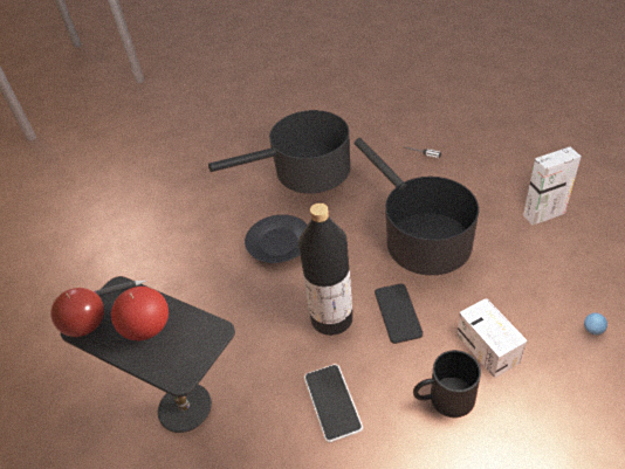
Looking at this photo, what's the depth of the spot at (x=447, y=390)? Answer in m.
Approximately 1.03 meters.
Is the box at (x=551, y=185) out past 0.76 meters from the camera? True or false?
True.
What's the depth of the mug at (x=453, y=377) in this frame? Answer in m.
Approximately 1.14 meters.
Tell which is farther away: the ball at (x=596, y=324) or the spot at (x=606, y=73).
The spot at (x=606, y=73).
Please report the distance between the lens and the spot at (x=308, y=373). Answer in m.
Approximately 1.17 meters.
How far does the spot at (x=549, y=188) lie from the point of view of this shot? Answer in m.
Approximately 1.32 meters.
how far is the ball at (x=596, y=324) from the mug at (x=453, y=377) in real life
Answer in m.
Approximately 0.30 meters.
